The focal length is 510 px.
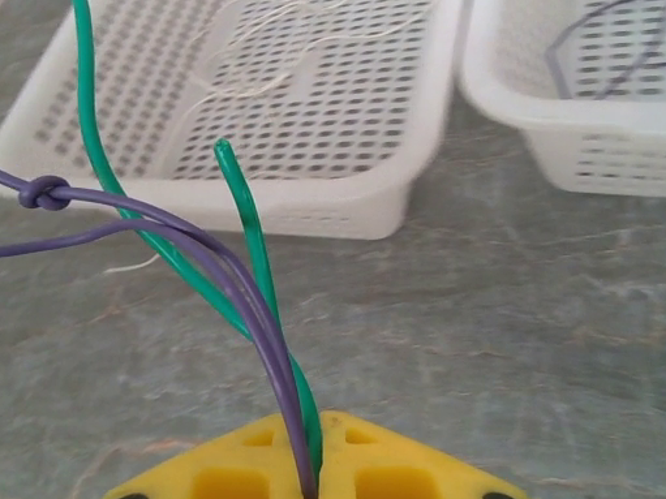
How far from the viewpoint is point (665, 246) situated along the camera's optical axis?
255 mm

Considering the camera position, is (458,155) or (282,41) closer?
(458,155)

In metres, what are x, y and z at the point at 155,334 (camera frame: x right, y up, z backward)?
(-0.114, -0.054, -0.323)

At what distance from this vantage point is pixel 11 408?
33.1 centimetres

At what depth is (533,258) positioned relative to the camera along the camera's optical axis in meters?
0.272

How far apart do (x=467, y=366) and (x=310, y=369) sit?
0.272 ft

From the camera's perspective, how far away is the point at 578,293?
25.7 cm

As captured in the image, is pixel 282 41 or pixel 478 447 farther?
pixel 282 41

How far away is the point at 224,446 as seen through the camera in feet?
0.252

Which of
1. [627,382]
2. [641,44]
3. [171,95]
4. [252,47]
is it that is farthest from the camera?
[252,47]

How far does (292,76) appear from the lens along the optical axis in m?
0.388

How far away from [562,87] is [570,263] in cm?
11.2

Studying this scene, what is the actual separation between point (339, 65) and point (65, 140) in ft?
0.649

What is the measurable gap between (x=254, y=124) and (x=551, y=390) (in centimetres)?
26.3

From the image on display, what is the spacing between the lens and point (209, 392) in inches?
11.52

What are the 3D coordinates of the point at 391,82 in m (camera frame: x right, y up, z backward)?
(0.040, 0.116, -0.354)

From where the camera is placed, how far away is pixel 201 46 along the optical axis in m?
0.417
